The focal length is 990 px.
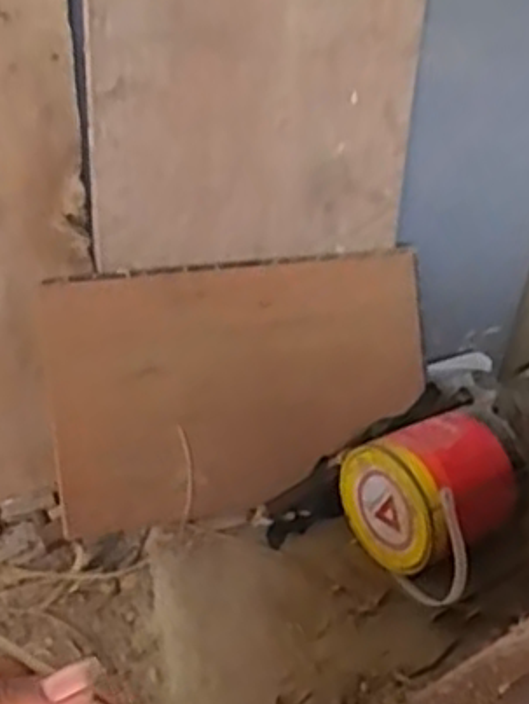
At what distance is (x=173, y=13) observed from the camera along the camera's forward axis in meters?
1.05

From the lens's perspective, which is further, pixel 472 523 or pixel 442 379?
pixel 442 379

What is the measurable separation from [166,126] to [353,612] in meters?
0.57

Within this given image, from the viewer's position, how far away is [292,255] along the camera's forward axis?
3.983 feet

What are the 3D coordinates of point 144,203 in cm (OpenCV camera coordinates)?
(-13.8, -16.9, 113.0)

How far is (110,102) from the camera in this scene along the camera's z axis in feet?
3.51

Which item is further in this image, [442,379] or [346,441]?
[442,379]

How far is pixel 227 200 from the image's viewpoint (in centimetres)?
115.1

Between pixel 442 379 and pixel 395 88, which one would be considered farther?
pixel 442 379

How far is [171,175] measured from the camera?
3.680 feet

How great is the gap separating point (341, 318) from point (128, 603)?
1.380 ft

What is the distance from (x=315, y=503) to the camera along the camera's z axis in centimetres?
118.4

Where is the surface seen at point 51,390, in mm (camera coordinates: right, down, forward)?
(-249, 45, 1143)

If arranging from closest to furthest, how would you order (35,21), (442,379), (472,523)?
1. (35,21)
2. (472,523)
3. (442,379)

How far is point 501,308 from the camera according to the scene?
139.2 cm

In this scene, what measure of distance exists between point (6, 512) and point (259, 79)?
0.59 m

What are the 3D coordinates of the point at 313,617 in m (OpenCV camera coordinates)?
(0.053, 0.289, 1.070)

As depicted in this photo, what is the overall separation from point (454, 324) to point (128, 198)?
1.718ft

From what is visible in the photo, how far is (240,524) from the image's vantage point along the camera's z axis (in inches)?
45.95

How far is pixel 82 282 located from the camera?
1.12 m

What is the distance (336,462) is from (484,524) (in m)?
0.19

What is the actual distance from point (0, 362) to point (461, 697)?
0.77 m

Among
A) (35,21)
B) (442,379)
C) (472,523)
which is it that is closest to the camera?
(35,21)
